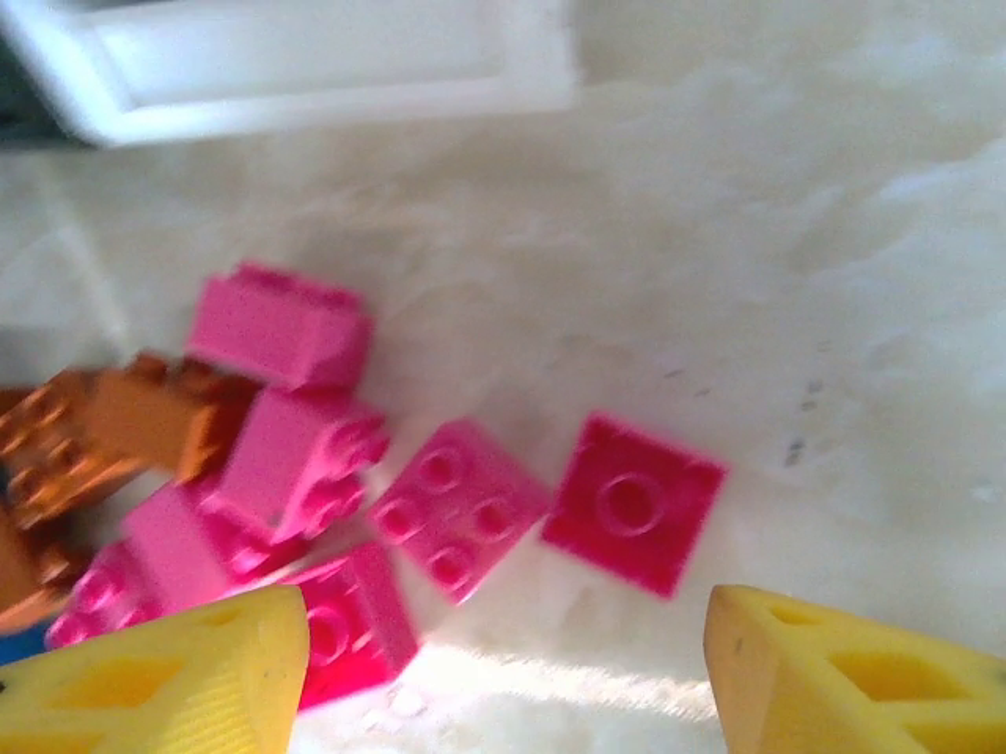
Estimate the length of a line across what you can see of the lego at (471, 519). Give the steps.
Physical span ≈ 3.0 cm
Edges: (410, 462), (506, 552)
Span in the image = √((506 − 410)² + (552 − 462)²) = 132 px
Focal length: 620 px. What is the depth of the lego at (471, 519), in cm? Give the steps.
Depth = focal length × physical span ÷ span in the image = 620 × 3.0 ÷ 132 = 14.1 cm
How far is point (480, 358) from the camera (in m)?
0.162
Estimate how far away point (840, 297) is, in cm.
14.2
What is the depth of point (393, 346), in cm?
16.8
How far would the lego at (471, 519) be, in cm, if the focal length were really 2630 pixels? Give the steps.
Depth = focal length × physical span ÷ span in the image = 2630 × 3.0 ÷ 132 = 59.8 cm
